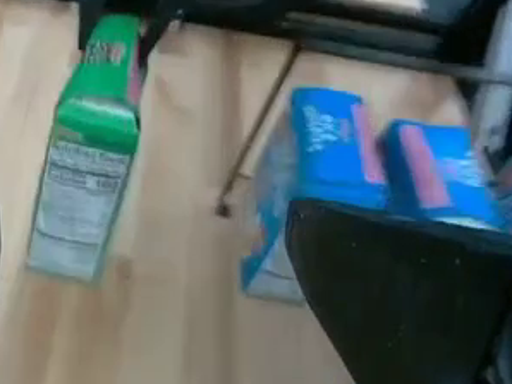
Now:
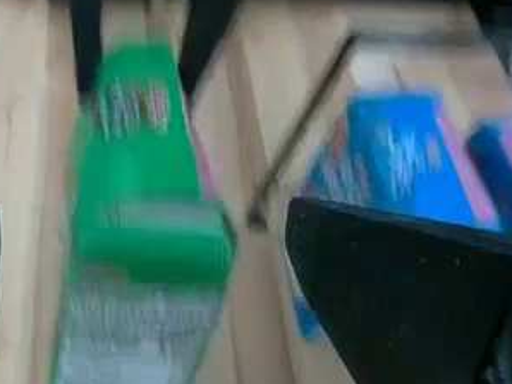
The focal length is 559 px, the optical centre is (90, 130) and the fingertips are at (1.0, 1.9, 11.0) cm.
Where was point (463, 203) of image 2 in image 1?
[358, 170]
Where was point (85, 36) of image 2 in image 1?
[87, 23]
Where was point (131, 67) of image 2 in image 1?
[106, 30]
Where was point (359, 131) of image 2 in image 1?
[297, 115]
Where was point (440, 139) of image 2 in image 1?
[352, 122]
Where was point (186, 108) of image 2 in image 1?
[135, 59]
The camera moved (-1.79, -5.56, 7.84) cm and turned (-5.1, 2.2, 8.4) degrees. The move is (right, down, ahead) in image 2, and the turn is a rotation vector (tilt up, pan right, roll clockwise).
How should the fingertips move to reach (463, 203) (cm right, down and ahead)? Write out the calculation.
In image 1: (358, 170)
Lens distortion: small
Corrected for the turn = (358, 170) rotated by (5.1, -2.2, -8.4) degrees = (332, 83)
Disparity in x = 332 - 463 = -131 px
Pixels from centre = 332 - 90 = 242 px
Depth = (focal length * move right - pixels from centre * move ahead) / disparity = (559 * (-1.79) - 242 * 7.84) / (-131) = (-1000.61 - 1897.28) / (-131) = -2897.89 / (-131) = 22.1 cm
Right of the camera ≈ 14.9 cm
Down from the camera ≈ 2.9 cm
From the fingertips = (right, down, depth) - fingertips = (14.9, 2.9, 22.1) - (1.0, 1.9, 11.0) = (13.9, 1.0, 11.1) cm
Would the fingertips close on that exact spot? no
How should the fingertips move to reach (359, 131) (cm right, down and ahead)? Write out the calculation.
In image 1: (297, 115)
Lens distortion: small
Corrected for the turn = (297, 115) rotated by (5.1, -2.2, -8.4) degrees = (267, 37)
Disparity in y = 37 - 131 = -94 px
Pixels from centre = 37 - 130 = -93 px
Depth = (focal length * move down - pixels from centre * move ahead) / disparity = (559 * (-5.56) - (-93) * 7.84) / (-94) = (-3108.04 - (-729.12)) / (-94) = -2378.92 / (-94) = 25.3 cm
Right of the camera = (x - centre x) * depth / focal length = (359 - 90) * 25.3 / 559 = 12.2 cm
Down from the camera = (y - centre y) * depth / focal length = (131 - 130) * 25.3 / 559 = 0.0 cm
From the fingertips = (right, down, depth) - fingertips = (12.2, 0.0, 25.3) - (1.0, 1.9, 11.0) = (11.2, -1.9, 14.3) cm
Would the fingertips close on that exact spot? no
